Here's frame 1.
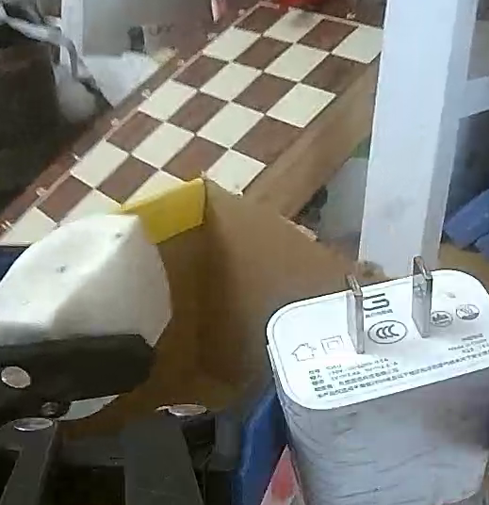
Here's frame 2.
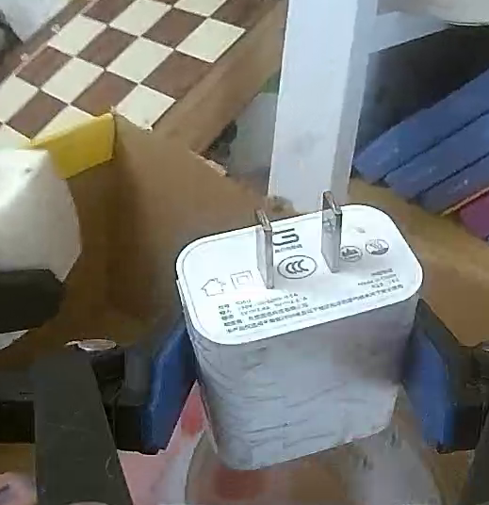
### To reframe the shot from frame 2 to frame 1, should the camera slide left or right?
left

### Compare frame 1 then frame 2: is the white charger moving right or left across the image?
left

